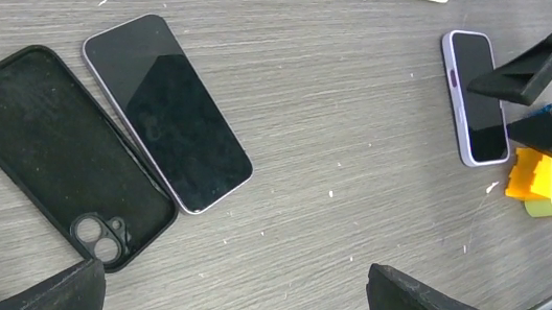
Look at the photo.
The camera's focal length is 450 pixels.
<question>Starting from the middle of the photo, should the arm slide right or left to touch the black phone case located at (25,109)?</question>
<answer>Left</answer>
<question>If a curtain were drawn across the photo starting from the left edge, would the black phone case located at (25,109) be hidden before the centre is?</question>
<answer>Yes</answer>
